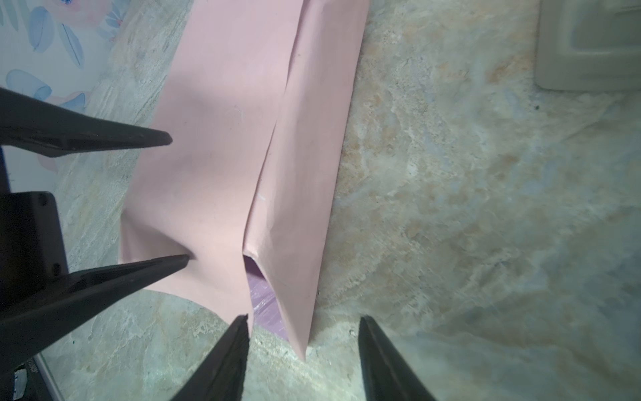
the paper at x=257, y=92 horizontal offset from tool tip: Left by 0.026 m
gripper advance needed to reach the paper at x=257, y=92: 0.089 m
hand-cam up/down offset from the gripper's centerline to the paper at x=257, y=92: Up by 0.081 m
